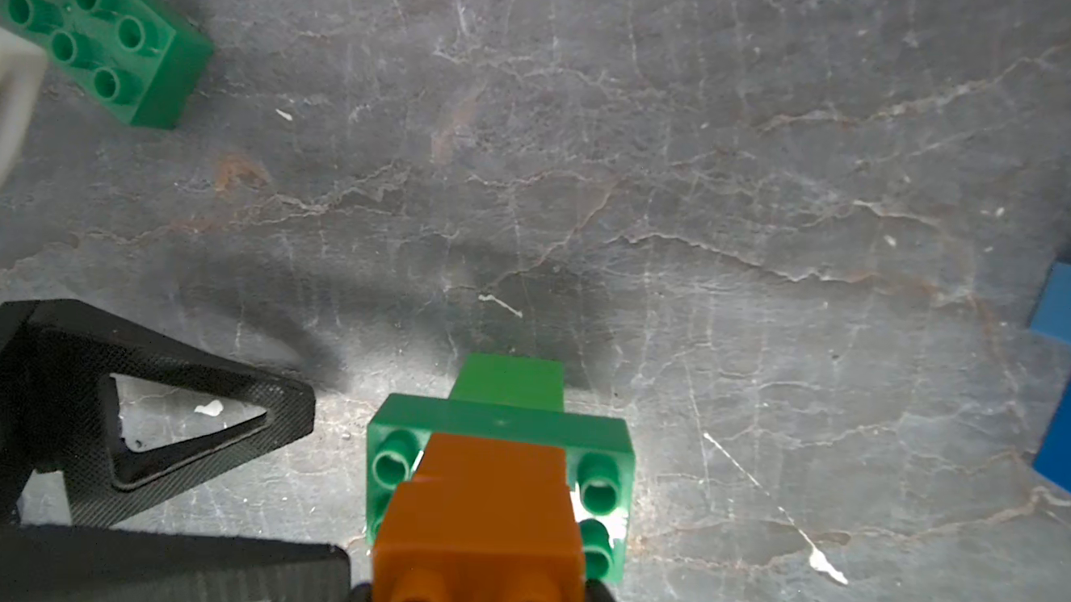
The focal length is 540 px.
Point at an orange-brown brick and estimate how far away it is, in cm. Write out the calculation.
Pixel: (480, 563)
Edge pixels: (373, 591), (583, 600)
Apparent span = √((583 - 373)² + (600 - 591)²) = 210 px
True span ≈ 3.2 cm
Depth = focal length × true span / apparent span = 540 × 3.2 / 210 = 8.2 cm
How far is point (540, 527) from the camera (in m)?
0.088
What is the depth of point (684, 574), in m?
0.189
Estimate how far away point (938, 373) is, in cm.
16.3
